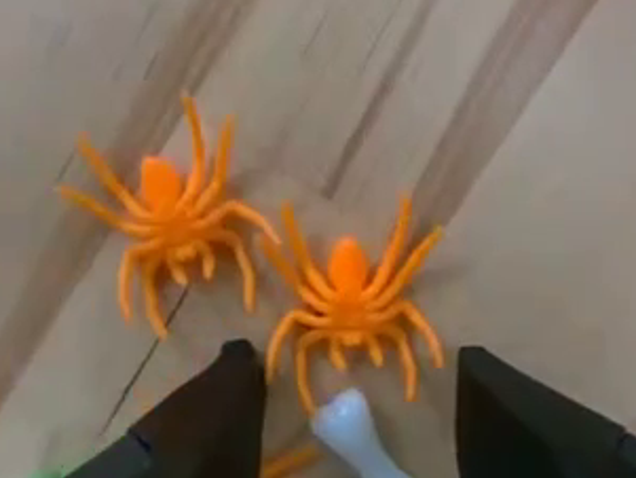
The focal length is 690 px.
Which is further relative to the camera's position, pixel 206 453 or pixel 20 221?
pixel 20 221

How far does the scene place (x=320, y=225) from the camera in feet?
0.316

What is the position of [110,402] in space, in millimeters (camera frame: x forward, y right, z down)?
(97, -30, 24)

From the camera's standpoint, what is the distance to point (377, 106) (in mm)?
95

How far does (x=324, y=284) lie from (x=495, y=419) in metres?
0.029

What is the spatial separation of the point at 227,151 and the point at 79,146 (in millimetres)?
20

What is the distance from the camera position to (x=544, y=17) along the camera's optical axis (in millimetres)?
95

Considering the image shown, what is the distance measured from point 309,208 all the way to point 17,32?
0.152ft

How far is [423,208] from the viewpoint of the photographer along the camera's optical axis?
0.318 ft

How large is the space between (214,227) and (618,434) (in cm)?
5.6

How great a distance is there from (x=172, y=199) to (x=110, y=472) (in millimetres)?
41

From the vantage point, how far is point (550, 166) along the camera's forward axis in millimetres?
97

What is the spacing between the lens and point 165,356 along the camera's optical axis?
0.318 feet

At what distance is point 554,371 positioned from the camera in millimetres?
100

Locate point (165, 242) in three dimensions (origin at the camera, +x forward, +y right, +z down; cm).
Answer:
(9.4, -2.1, 0.0)

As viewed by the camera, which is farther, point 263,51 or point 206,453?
point 263,51

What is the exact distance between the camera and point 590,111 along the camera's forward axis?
0.096 metres

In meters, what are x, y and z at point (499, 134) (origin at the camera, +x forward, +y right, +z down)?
(0.096, 0.025, -0.014)

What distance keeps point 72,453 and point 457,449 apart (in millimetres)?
56

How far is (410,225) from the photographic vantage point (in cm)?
9.7
